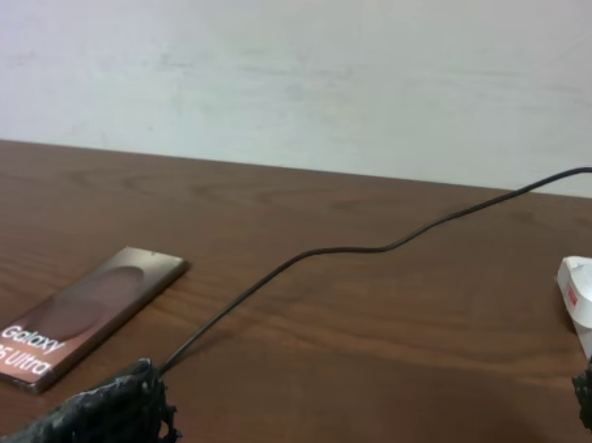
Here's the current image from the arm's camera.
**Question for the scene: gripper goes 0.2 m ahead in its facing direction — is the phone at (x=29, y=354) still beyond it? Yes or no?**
no

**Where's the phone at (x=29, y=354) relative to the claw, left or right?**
left

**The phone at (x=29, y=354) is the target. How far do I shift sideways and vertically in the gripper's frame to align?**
0.245 m to the left, then 0.138 m down

